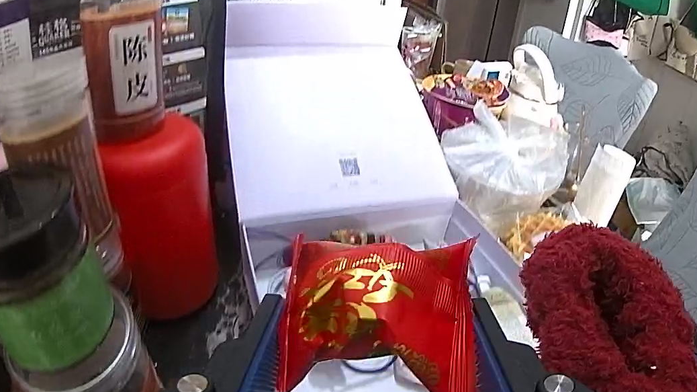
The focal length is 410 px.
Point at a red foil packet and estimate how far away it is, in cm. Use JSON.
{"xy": [378, 299], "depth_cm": 9.4}
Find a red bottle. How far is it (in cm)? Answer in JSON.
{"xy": [158, 175], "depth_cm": 24.5}
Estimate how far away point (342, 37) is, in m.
0.474
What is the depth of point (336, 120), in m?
0.420
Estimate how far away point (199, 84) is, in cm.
34.9
